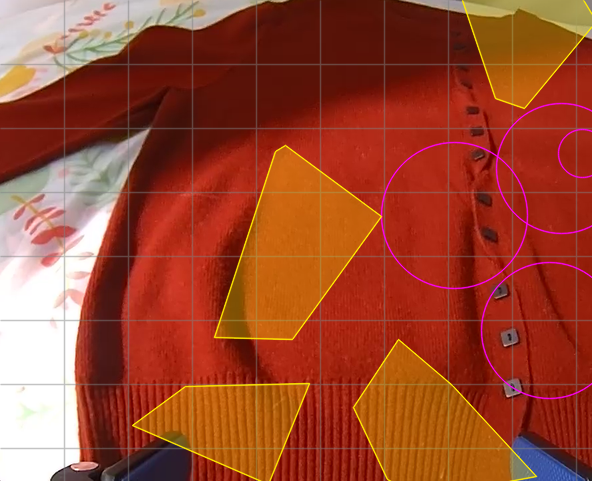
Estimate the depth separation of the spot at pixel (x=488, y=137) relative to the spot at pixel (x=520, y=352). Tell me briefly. Roughly 10.3 cm.
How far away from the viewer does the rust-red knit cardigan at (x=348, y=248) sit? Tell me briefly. About 28.3 cm.
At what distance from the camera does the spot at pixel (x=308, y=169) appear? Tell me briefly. That's 32.5 cm.
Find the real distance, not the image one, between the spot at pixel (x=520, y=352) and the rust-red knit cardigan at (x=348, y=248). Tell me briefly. About 11.3 cm apart.
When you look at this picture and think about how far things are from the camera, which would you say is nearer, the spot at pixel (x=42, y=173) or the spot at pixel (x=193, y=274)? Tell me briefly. the spot at pixel (x=193, y=274)
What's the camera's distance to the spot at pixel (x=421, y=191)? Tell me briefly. The depth is 30.9 cm.
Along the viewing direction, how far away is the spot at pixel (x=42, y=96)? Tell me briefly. Looks like 40.3 cm.
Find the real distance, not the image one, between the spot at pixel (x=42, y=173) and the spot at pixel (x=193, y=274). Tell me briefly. Estimated: 16.9 cm.
